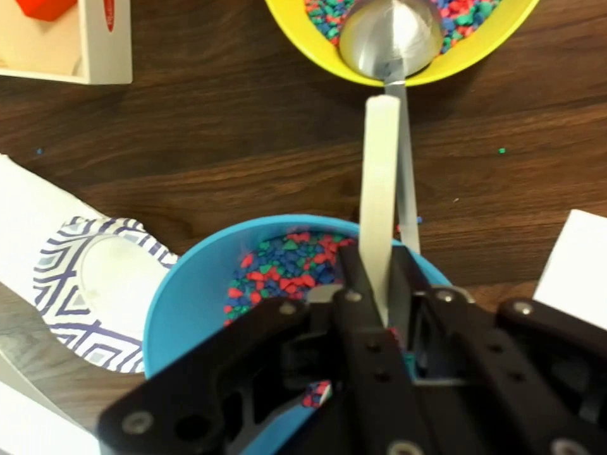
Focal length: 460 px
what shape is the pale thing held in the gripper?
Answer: It's a long, thin, straight stick shape.
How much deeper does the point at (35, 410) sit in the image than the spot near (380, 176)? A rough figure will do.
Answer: About 58 cm.
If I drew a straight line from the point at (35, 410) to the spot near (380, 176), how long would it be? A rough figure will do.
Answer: About 81 cm.
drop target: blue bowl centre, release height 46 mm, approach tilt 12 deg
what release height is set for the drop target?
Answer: 46 mm
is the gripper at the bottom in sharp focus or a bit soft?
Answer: The gripper looks a bit soft and blurry.
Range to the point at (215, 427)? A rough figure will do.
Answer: About 8 cm.
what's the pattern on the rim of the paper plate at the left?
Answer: It has a dark blue and white geometric pattern of nested angular lines.
